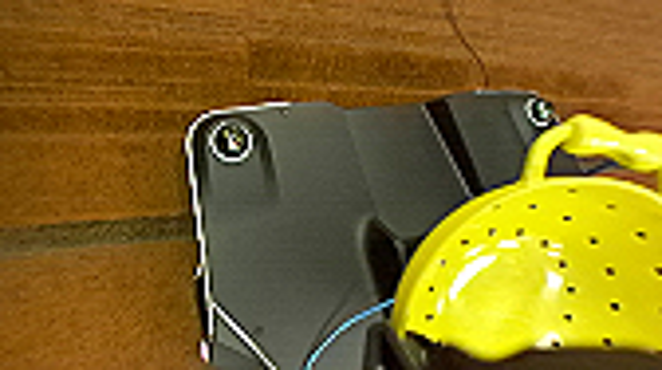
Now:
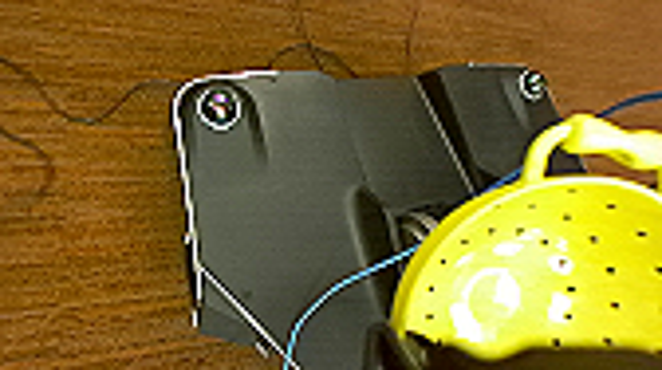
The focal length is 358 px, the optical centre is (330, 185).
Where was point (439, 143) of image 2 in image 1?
[447, 168]
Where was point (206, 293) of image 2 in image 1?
[218, 328]
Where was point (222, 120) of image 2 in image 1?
[234, 152]
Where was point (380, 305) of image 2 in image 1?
hidden
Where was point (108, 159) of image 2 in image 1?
[120, 188]
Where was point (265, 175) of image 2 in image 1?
[277, 206]
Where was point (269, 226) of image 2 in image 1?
[281, 258]
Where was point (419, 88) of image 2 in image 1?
[427, 115]
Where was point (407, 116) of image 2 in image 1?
[416, 143]
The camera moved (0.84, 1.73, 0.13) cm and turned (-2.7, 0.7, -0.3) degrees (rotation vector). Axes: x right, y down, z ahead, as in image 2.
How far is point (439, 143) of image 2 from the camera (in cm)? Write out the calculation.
In image 1: (447, 168)
Lens distortion: small
With the camera's turn undone = (447, 168) rotated by (2.7, -0.7, 0.3) degrees = (443, 152)
Parallax in y = 152 - 143 = 9 px, too small to triangulate
Depth by eye ≈ 57.9 cm
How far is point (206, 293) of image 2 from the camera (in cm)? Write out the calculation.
In image 1: (218, 328)
Lens distortion: small
With the camera's turn undone = (218, 328) rotated by (2.7, -0.7, 0.3) degrees = (214, 309)
Parallax in y = 309 - 293 = 16 px
Pixels from centre = 309 - 185 = 124 px
Depth = (focal length * move down - pixels from centre * move ahead) / parallax = (358 * 1.73 - 124 * 0.13) / 16 = (619.34 - 16.12) / 16 = 603.22 / 16 = 37.7 cm
